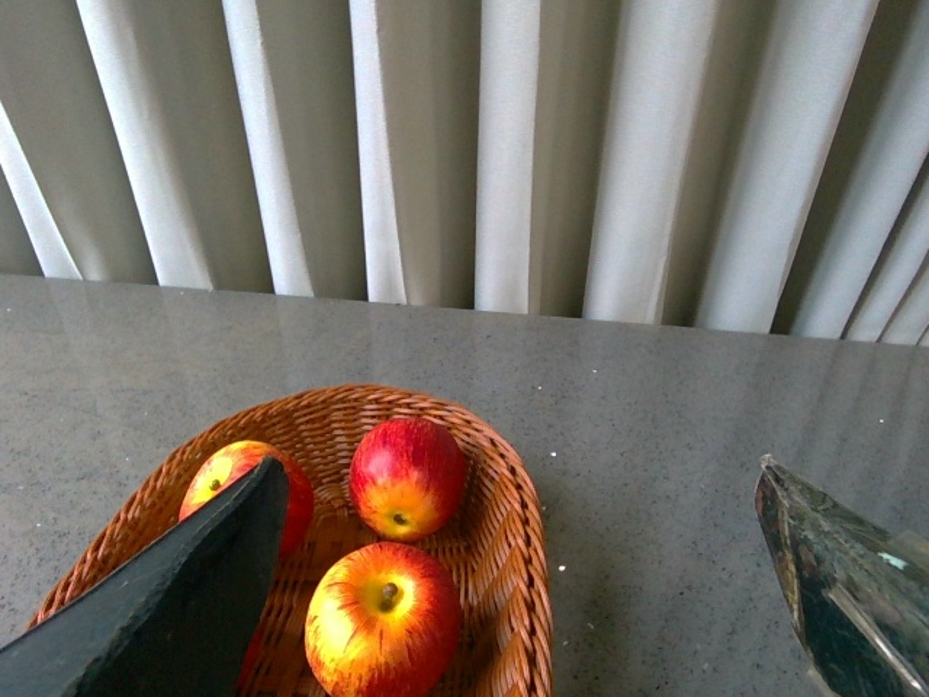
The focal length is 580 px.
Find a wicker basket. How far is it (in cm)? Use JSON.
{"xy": [491, 548], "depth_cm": 33.8}
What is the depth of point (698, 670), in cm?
31.9
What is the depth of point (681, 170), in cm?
56.6
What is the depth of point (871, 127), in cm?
54.1
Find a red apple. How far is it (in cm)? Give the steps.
Position in the image: (385, 609)
Endpoints: (307, 619), (460, 619)
Apparent size = 460 - 307 = 153 px
Real size ≈ 7.0 cm
Depth = focal length × real size / apparent size = 580 × 7.0 / 153 = 26.5 cm
